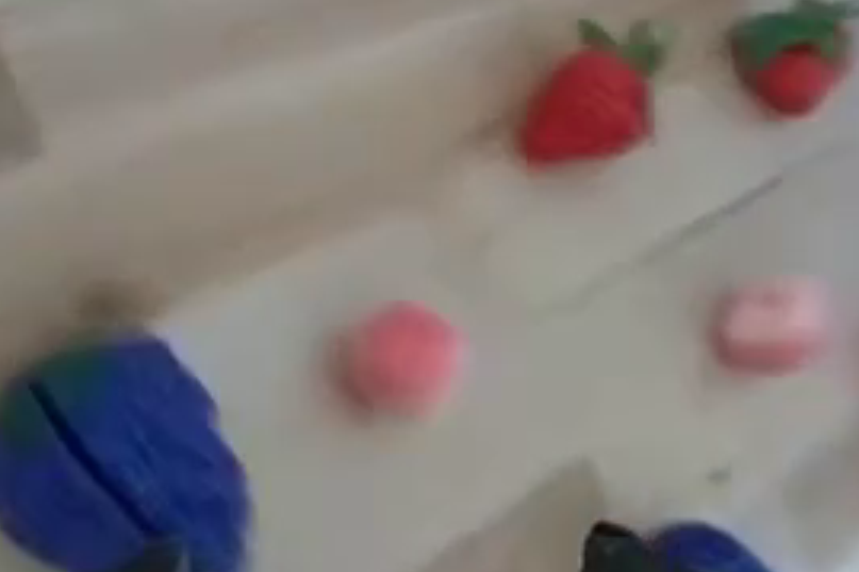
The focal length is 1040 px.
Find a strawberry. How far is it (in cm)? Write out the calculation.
Pixel: (595, 107)
Opposite edges: (579, 157), (605, 28)
Apparent size = √((605 − 579)² + (157 − 28)²) = 132 px
Physical size ≈ 3.8 cm
Depth = focal length × physical size ÷ apparent size = 1040 × 3.8 ÷ 132 = 29.9 cm
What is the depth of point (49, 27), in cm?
23.3
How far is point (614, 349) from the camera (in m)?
0.315
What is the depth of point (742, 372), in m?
0.344
